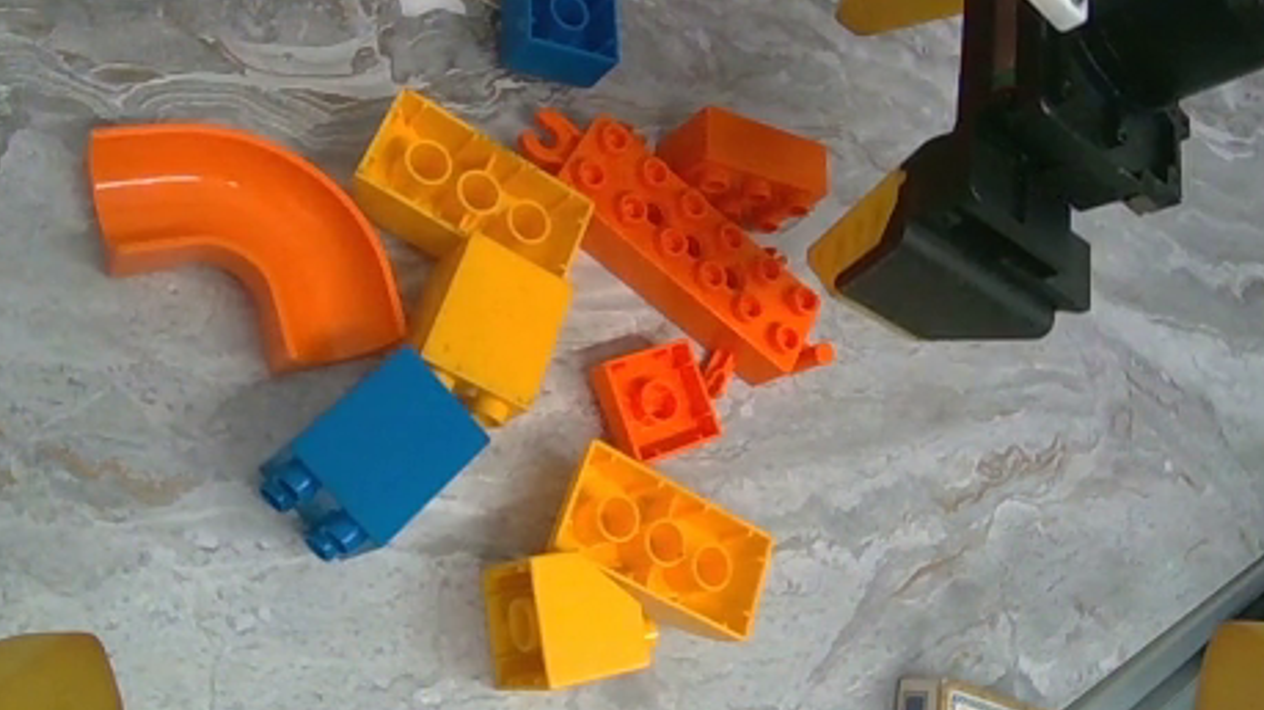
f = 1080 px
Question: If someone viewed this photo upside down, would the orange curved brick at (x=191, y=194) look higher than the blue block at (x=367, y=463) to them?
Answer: no

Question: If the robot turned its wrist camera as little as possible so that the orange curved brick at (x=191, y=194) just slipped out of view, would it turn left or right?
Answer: right

